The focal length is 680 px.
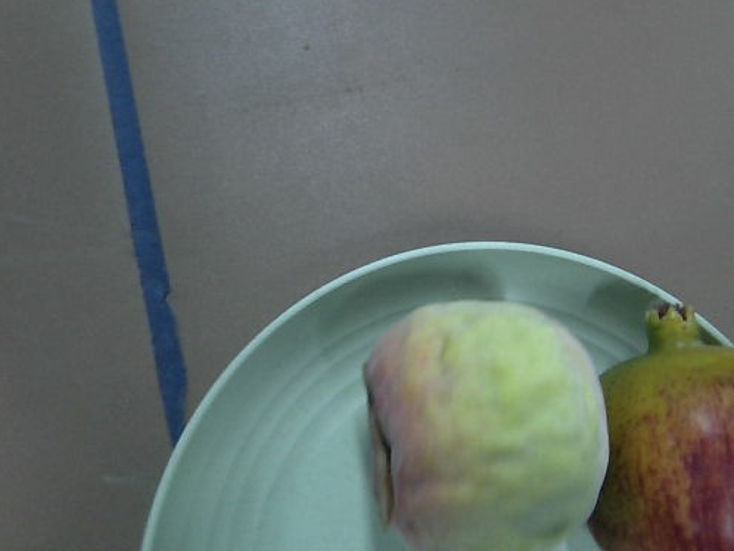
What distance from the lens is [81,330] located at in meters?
0.25

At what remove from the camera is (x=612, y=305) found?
0.24 metres

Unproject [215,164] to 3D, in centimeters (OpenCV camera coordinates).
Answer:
(-5.8, -4.3, 26.5)

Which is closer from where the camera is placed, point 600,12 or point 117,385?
point 117,385

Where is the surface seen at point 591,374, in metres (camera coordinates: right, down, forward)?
(0.064, 0.028, 0.192)

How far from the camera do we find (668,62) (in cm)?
28.8

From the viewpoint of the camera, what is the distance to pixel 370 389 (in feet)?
0.69

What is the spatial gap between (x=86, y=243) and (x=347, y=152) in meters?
0.10

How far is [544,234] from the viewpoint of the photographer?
268mm

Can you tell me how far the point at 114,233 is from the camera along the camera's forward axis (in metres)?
0.26

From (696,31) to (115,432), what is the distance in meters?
0.29

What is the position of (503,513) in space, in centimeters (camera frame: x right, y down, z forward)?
(3.6, 6.4, 18.2)

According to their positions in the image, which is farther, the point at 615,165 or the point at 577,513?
the point at 615,165

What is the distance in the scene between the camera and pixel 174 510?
0.701 feet

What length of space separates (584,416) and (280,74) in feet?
0.58

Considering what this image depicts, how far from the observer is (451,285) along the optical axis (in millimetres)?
243

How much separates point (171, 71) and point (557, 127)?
15.8 centimetres

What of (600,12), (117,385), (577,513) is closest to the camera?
(577,513)

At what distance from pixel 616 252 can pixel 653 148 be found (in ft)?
0.16

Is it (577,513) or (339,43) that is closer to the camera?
(577,513)

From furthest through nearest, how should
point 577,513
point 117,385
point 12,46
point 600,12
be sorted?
point 600,12
point 12,46
point 117,385
point 577,513

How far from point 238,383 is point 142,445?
0.162 ft

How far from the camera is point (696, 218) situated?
0.899 ft
